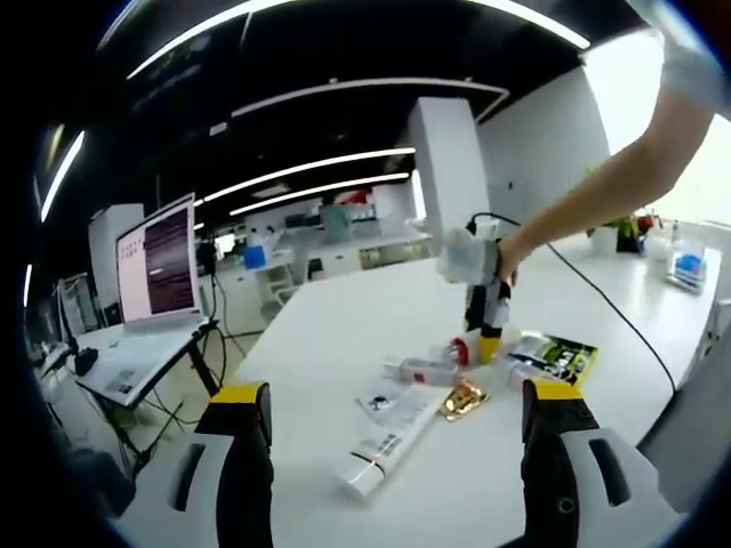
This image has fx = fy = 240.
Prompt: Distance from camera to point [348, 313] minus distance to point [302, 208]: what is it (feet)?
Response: -13.1 ft

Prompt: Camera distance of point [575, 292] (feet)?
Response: 1.6 ft

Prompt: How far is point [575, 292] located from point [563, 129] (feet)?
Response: 7.8 ft

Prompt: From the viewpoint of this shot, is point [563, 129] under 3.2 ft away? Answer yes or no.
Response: no

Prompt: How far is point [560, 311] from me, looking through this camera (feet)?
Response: 1.4 ft

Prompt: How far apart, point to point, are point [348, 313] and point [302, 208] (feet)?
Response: 15.1 ft

